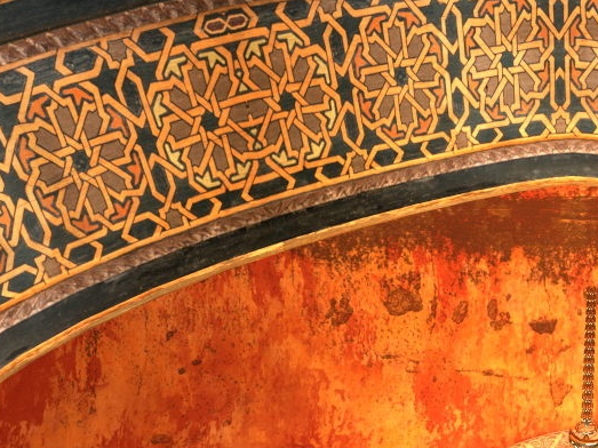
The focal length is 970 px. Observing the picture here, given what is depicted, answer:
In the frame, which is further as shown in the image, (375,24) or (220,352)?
(220,352)

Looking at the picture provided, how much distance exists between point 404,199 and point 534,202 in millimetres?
1285

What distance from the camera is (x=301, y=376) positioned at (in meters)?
5.73

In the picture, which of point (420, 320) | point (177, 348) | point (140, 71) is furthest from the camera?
point (177, 348)

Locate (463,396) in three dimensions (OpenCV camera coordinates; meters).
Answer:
(0.88, 0.95, 5.44)

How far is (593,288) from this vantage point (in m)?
5.03

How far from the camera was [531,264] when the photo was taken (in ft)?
17.2

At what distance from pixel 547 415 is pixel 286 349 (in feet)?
4.96

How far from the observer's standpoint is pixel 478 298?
5.41 m

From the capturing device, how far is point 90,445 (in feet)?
19.5

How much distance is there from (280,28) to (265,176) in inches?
21.4

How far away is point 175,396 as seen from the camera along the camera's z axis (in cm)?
591

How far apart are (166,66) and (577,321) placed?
2871 mm

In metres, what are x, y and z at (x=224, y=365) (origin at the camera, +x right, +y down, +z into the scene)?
(-0.38, 0.79, 5.86)

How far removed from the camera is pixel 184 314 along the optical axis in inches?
233

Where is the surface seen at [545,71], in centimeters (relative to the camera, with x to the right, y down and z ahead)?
(87, -58, 359)

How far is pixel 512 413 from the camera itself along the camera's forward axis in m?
5.33

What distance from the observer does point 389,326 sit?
5595 mm

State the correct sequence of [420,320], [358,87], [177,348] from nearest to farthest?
[358,87] → [420,320] → [177,348]

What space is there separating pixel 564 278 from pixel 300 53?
242cm

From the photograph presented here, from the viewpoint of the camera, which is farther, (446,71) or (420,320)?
(420,320)

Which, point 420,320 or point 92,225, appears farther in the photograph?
point 420,320

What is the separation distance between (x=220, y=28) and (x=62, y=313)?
1.07 metres
